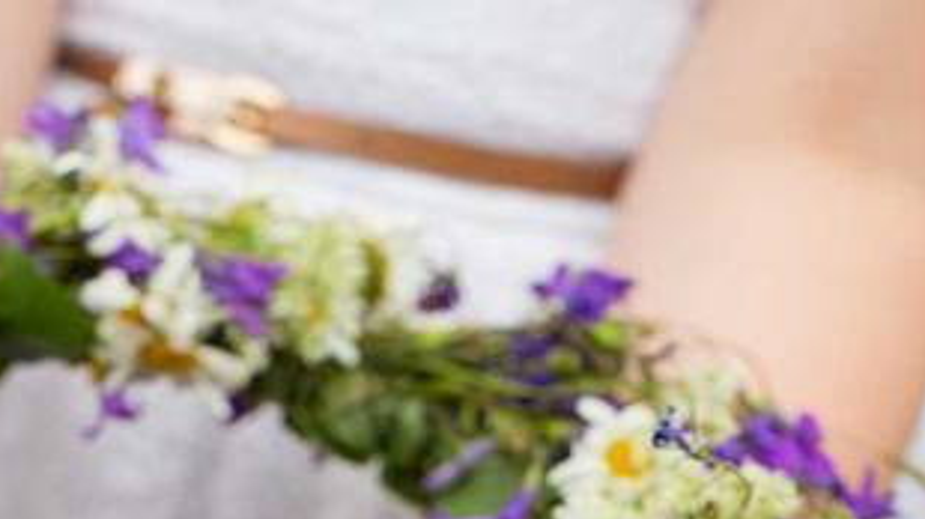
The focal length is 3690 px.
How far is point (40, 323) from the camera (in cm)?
78.9
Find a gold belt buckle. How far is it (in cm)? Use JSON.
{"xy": [204, 102], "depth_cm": 85.6}
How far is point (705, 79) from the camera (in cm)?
83.9
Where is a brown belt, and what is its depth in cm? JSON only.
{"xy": [290, 126], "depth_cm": 86.5}
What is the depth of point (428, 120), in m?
0.867
